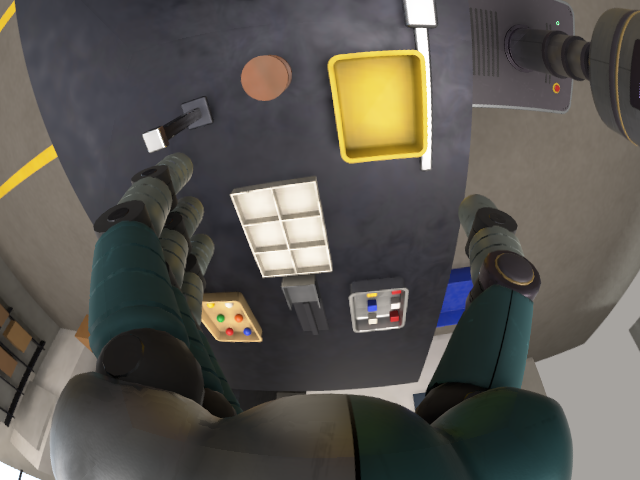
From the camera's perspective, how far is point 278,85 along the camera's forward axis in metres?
0.34

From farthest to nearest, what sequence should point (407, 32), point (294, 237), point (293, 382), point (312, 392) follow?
1. point (312, 392)
2. point (293, 382)
3. point (294, 237)
4. point (407, 32)

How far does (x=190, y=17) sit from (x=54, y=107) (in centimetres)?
39.7

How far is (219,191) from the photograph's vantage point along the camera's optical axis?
0.51m

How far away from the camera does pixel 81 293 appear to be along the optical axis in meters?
2.23

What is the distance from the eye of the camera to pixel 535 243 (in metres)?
1.64

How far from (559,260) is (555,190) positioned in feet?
2.62

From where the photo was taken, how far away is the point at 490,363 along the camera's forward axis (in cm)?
7.8

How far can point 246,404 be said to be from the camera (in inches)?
87.74

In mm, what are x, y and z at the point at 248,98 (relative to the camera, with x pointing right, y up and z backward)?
(-116, 230, -400)

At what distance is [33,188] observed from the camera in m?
1.40

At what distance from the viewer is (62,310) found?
256.7cm

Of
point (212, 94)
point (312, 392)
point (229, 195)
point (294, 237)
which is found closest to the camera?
point (212, 94)

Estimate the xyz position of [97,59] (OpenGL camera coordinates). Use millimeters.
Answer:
(-420, 341, -322)

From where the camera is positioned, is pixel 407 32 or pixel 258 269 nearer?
pixel 407 32

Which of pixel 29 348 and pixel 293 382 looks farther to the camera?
pixel 29 348

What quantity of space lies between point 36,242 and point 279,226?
3.10 m

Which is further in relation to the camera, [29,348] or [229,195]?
[29,348]

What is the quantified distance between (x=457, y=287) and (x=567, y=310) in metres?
1.90

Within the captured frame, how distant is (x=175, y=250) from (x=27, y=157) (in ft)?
8.35

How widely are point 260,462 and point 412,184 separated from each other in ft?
1.69

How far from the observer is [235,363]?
98.0cm

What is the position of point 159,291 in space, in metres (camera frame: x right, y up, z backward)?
(-0.048, -0.016, -0.073)
